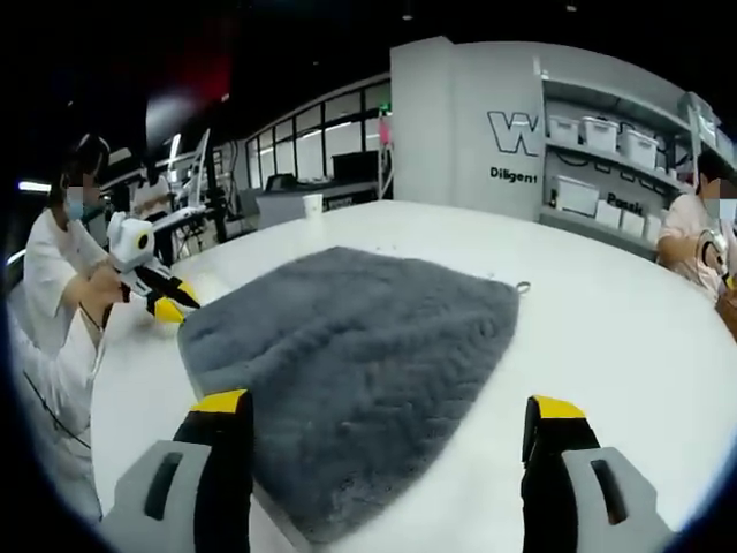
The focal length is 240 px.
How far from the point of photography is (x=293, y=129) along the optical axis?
13.536 feet

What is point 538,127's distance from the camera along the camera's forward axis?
1639mm

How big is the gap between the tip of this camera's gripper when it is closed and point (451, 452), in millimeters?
73

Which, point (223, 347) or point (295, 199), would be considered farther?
point (295, 199)

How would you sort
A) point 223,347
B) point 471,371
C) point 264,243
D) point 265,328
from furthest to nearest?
point 264,243 → point 265,328 → point 223,347 → point 471,371

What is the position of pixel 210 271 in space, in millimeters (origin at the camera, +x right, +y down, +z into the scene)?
(-390, -35, 450)

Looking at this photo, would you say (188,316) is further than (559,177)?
No

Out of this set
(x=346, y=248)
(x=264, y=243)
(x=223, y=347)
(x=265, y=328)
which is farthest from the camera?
(x=264, y=243)

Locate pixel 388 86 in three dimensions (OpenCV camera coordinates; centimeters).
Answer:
(9.0, -296.7, 271.2)

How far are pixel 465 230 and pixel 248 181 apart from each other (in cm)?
671.0

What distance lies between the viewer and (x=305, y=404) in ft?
0.514

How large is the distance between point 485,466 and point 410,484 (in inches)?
2.12

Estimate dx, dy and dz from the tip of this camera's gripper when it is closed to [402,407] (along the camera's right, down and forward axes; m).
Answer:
(0.003, 0.030, 0.030)

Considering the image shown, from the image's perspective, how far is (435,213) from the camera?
85.3 cm

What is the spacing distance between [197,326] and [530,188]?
8.728 feet

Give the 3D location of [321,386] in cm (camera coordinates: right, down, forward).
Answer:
(-4.7, 7.7, 17.3)

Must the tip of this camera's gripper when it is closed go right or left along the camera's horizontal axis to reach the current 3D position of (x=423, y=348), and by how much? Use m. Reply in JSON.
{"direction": "right", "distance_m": 0.025}

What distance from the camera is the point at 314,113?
11.995ft

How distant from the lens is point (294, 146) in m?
4.296

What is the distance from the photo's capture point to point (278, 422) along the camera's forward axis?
14.0 centimetres

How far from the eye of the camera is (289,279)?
361mm

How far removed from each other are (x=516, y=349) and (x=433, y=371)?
110 mm

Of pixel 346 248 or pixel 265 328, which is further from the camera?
pixel 346 248

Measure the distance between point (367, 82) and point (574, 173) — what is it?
310.6 cm

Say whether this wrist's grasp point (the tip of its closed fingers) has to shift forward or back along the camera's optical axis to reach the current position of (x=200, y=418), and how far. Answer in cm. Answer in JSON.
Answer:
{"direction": "back", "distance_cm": 6.5}

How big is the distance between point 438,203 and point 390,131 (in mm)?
1006

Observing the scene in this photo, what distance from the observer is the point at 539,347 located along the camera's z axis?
0.225 m
